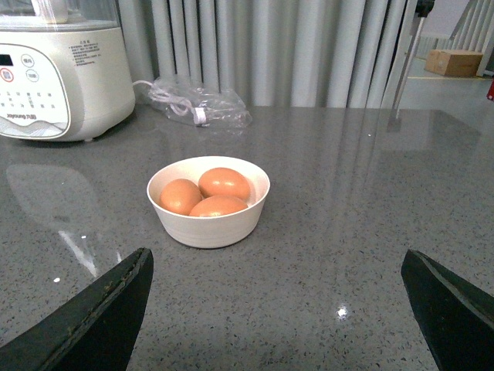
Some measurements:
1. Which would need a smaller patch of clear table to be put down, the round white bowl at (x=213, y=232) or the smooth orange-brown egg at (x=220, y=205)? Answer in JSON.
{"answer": "the smooth orange-brown egg"}
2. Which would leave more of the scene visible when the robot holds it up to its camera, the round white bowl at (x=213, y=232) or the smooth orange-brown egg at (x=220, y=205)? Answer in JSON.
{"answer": "the smooth orange-brown egg"}
